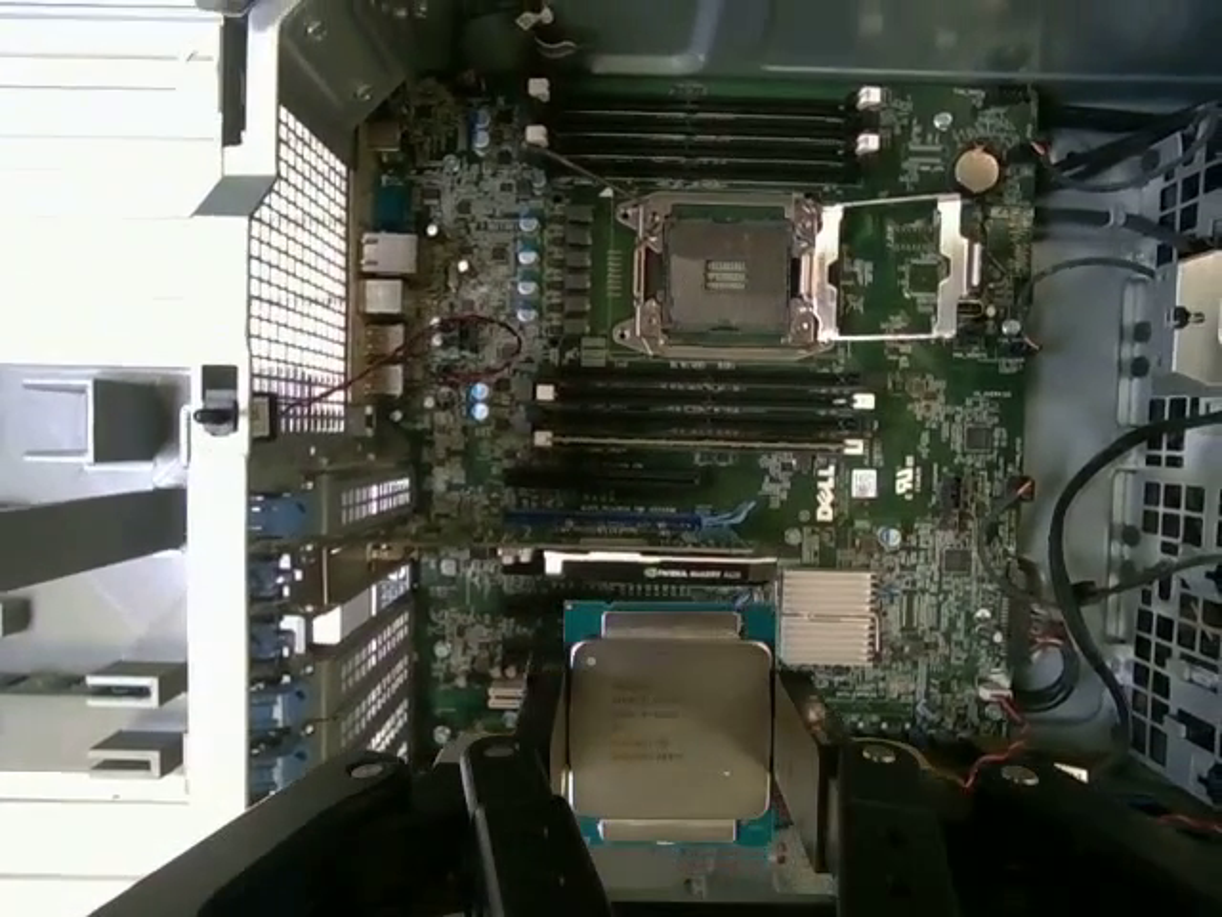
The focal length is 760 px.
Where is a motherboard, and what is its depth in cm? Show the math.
Pixel: (697, 348)
Edge pixels: (373, 419), (1022, 419)
Size in the image = 1022 - 373 = 649 px
Physical size ≈ 30.3 cm
Distance from the camera = focal length · physical size / size in the image = 760 · 30.3 / 649 = 35.5 cm
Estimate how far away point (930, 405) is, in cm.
35.5
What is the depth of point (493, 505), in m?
0.357
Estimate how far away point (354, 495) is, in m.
0.275
